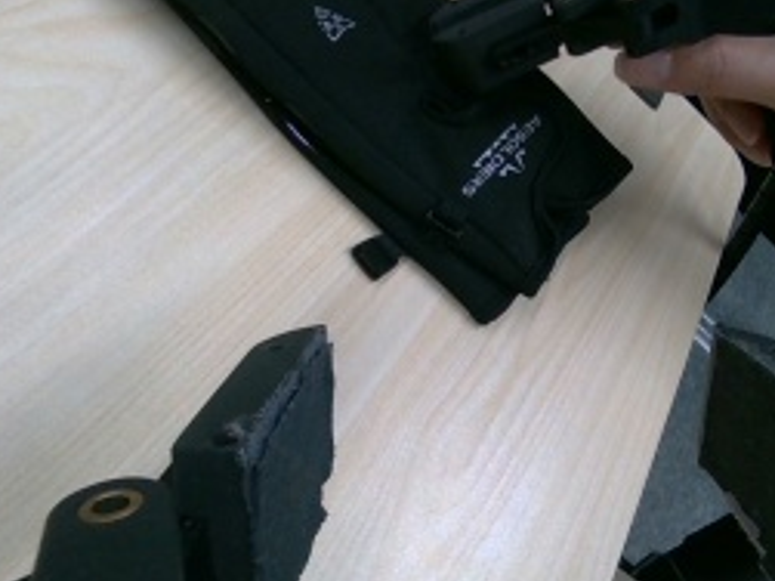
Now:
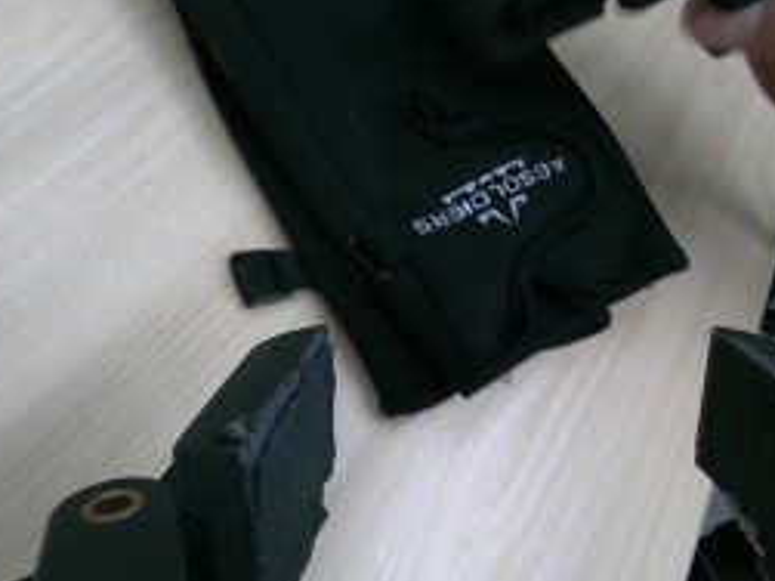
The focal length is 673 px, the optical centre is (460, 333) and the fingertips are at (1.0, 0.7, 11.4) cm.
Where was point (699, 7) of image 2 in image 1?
[623, 57]
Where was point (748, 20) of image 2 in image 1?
[662, 67]
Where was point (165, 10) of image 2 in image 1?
[210, 70]
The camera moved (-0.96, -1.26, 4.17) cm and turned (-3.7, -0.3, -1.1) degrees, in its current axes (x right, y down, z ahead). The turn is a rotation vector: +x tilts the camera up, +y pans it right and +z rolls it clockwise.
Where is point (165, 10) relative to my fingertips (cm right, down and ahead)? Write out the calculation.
In image 1: (210, 70)
Lens distortion: too large to triangulate
Depth by eye ≈ 17.8 cm
Right of the camera = (x − centre x) × depth / focal length = (165 − 460) × 17.8 / 673 = -7.8 cm
Down from the camera = (y − centre y) × depth / focal length = (10 − 333) × 17.8 / 673 = -8.5 cm
Offset = (right, down, depth) − fingertips = (-7.8, -8.5, 17.8) − (1.0, 0.7, 11.4) = (-8.8, -9.2, 6.4) cm
Between the fingers? no
